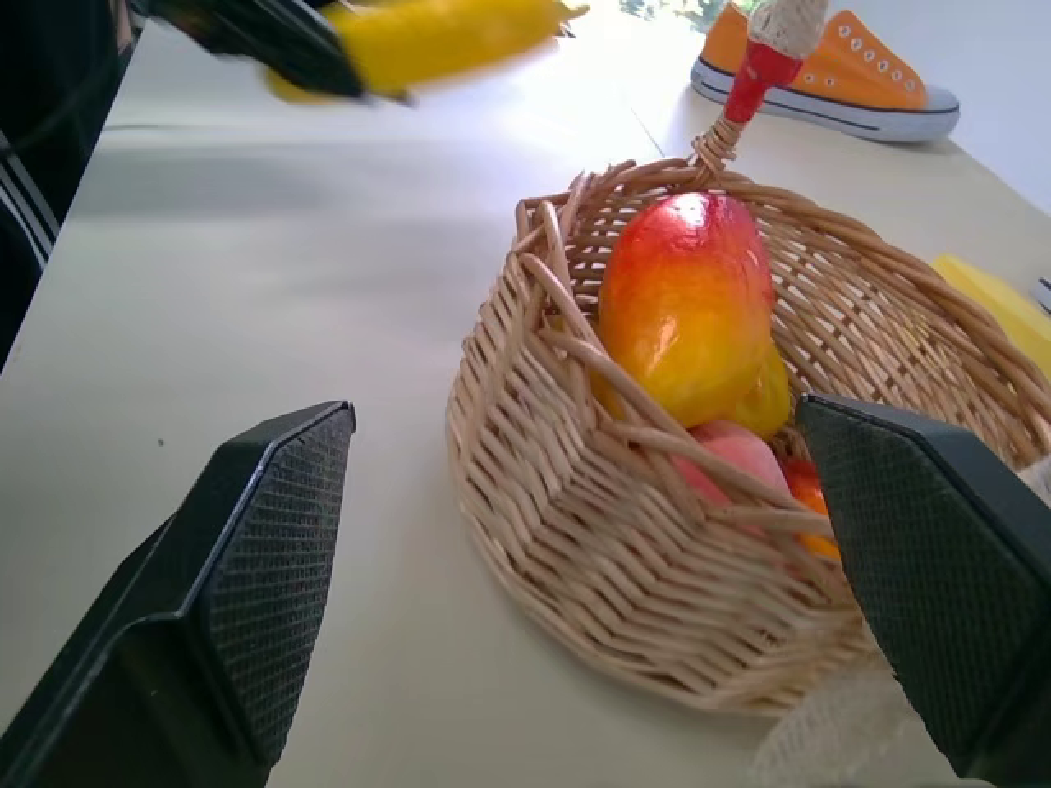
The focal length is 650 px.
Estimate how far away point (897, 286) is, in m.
0.27
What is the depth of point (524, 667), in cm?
20.6
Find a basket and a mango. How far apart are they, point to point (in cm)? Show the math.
Basket: pixel (659, 573), depth ≈ 17.2 cm
Mango: pixel (690, 302), depth ≈ 20.3 cm
Difference across the image ≈ 7.8 cm
Depth difference = 20.3 − 17.2 = 3.1 cm
Straight-line distance = √(difference across the image² + depth difference²) = √(7.8² + 3.1²) = 8.4 cm
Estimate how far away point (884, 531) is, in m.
0.08
